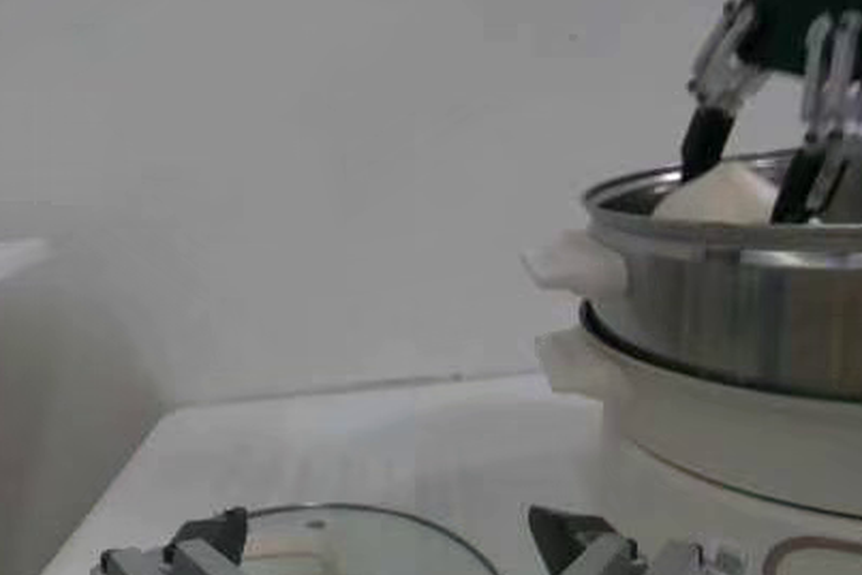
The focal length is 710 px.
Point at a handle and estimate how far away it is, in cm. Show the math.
Position in the image: (572, 266)
Endpoints: (525, 265), (625, 265)
Span in pixels = 625 − 525 = 100 px
Actual span ≈ 5.5 cm
Distance = focal length × actual span ÷ span in pixels = 710 × 5.5 ÷ 100 = 39.0 cm
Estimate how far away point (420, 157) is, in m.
0.680
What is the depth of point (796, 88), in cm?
63.7
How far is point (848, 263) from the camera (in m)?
0.265
